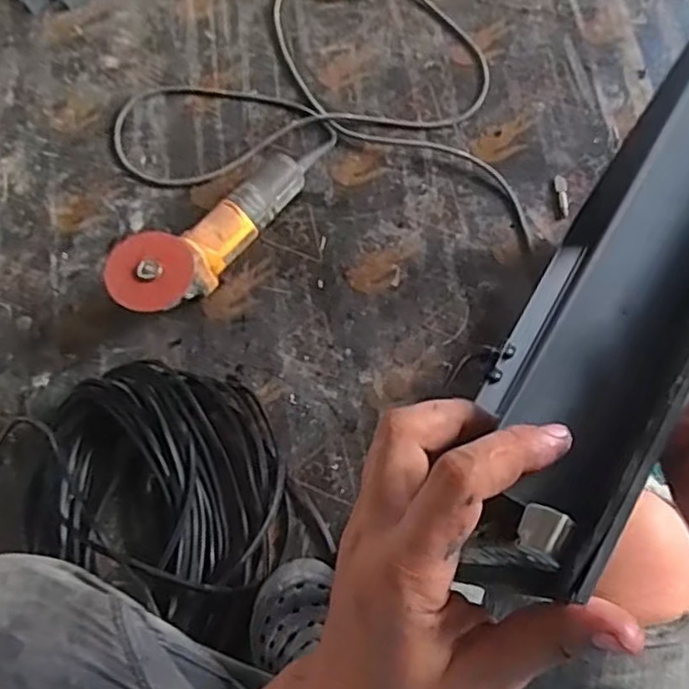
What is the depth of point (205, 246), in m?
0.823
